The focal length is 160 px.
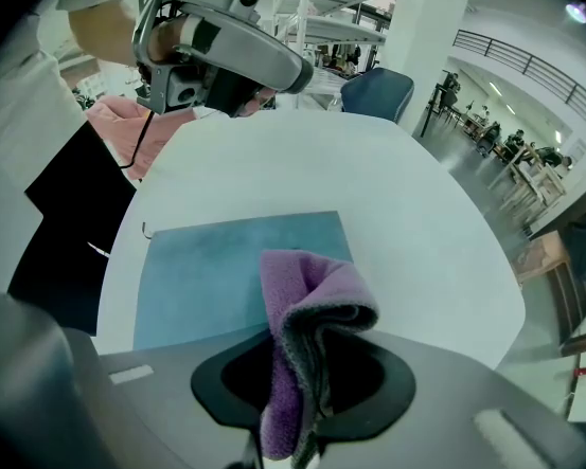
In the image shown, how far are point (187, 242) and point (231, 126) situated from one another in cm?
30.6

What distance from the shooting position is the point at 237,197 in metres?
0.202

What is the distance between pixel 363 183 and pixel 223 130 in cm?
31.9

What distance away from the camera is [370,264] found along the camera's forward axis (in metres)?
0.154

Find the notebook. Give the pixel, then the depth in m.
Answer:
(219, 274), 0.145 m

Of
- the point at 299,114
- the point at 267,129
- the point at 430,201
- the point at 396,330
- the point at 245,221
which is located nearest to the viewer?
the point at 396,330

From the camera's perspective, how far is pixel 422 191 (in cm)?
22.3

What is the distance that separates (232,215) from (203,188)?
0.075 meters

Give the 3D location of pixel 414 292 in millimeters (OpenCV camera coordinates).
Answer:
(128, 60, 135)

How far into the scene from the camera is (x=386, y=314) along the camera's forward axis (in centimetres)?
12.5

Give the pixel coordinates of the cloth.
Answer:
(308, 294)

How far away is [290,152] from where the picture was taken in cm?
25.9

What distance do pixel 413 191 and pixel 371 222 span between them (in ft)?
0.412

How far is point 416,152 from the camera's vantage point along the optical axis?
0.988ft

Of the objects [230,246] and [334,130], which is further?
[334,130]

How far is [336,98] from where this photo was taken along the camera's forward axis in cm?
62.8

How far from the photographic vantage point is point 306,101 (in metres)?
2.106

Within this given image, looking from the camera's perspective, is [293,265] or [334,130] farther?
[334,130]

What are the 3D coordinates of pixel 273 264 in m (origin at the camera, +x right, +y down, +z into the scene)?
(-0.015, 0.022, 0.119)
